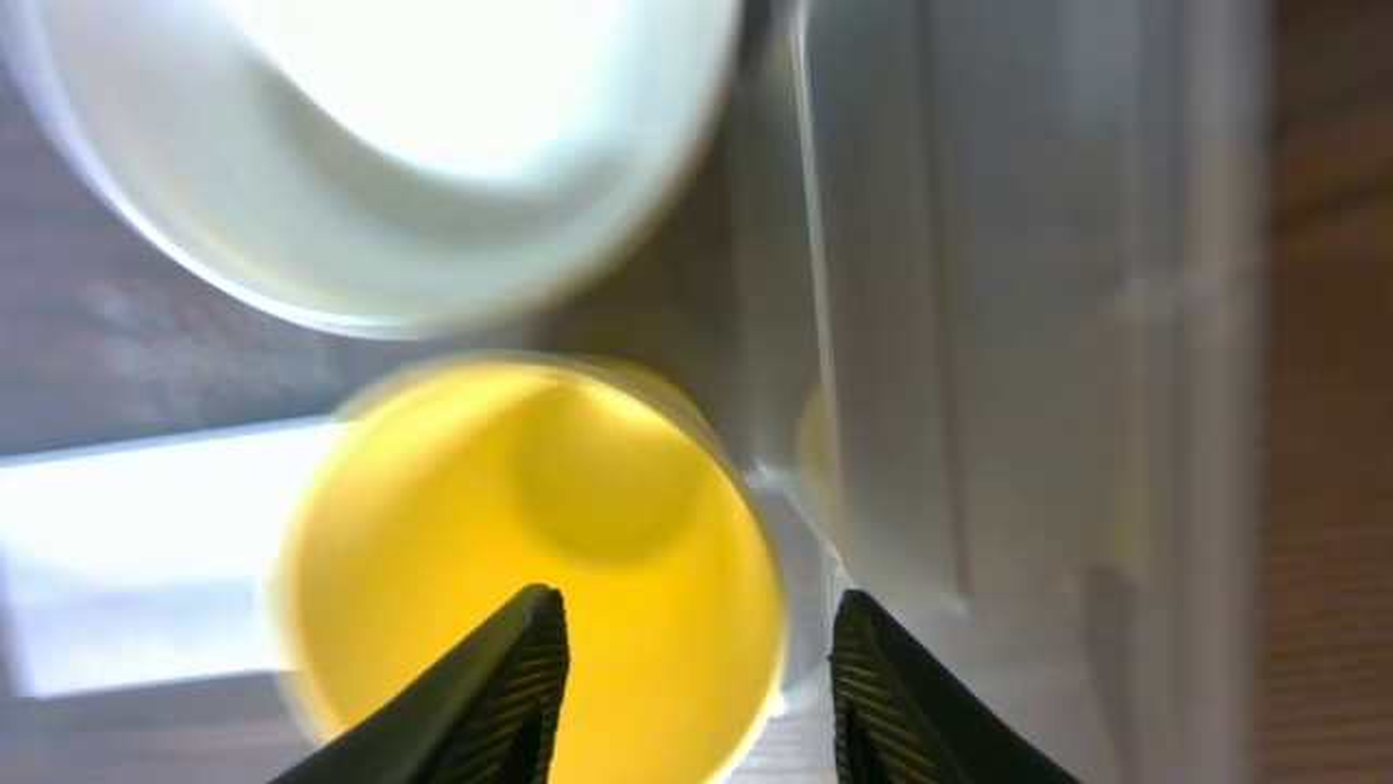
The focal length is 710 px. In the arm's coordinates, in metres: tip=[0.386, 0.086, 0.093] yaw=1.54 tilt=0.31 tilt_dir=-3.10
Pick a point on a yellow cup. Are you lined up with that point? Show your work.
Yellow cup: pixel (529, 469)
Spot straight below the gripper: (699, 482)
Offset right in the image ≈ -0.044 m
Offset up in the image ≈ 0.004 m
Image right, in the arm's axes = (cos(yaw), sin(yaw)) = (cos(1.54), sin(1.54)) = (0.031, 1.000)
Image up, in the arm's axes = (-sin(yaw), cos(yaw)) = (-1.000, 0.031)
Move = offset right × image right + offset up × image up = -0.044 × (0.031, 1.000) + 0.004 × (-1.000, 0.031) = (-0.005, -0.044) m
Target = tip + move = (0.386, 0.086) + (-0.005, -0.044) = (0.381, 0.042) m
Distance to move = √((-0.005)² + (-0.044)²) = 0.044 m
Lined up (within 0.02 m)? 0.044 ≥ 0.02, so no
